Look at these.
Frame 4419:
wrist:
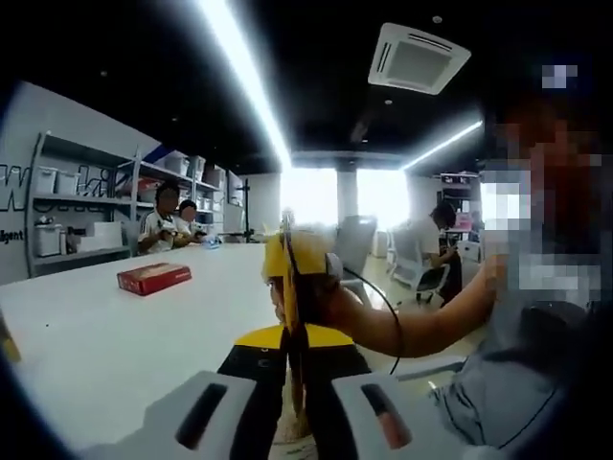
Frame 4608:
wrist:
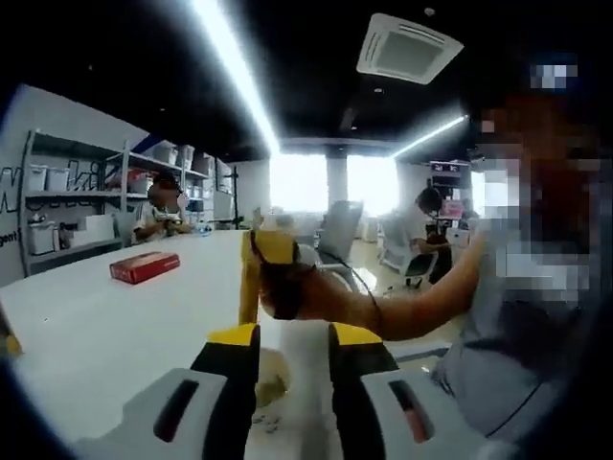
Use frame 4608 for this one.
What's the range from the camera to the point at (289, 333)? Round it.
0.3m
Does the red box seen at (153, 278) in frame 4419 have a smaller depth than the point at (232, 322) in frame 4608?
nope
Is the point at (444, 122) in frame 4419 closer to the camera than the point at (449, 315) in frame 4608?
nope
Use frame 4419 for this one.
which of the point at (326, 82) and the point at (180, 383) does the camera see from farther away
the point at (326, 82)
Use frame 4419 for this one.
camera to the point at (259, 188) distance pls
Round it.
5.3m
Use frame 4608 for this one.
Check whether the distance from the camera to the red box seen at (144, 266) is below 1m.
yep
